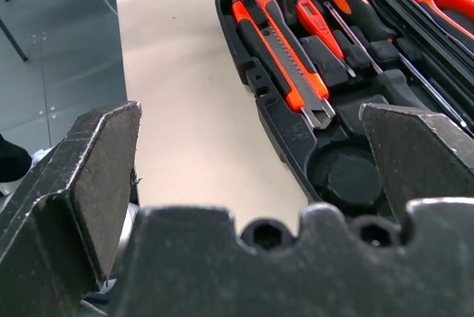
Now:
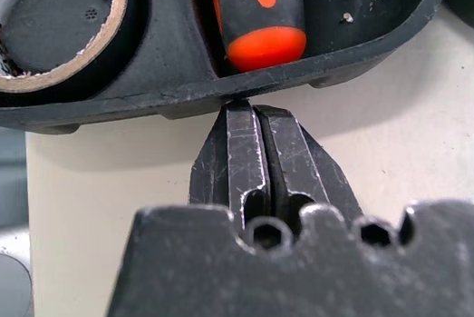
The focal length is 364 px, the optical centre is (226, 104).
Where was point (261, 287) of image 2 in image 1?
on the gripper
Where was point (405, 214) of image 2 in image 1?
on the gripper
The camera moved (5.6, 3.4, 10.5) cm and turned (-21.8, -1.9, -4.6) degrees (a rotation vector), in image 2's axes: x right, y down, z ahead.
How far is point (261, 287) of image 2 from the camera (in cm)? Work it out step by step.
Match in image 1: it moves with the camera, so can't triangulate
Depth ≈ 4.2 cm
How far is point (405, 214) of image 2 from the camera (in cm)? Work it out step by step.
Match in image 1: it moves with the camera, so can't triangulate
Depth ≈ 5.0 cm
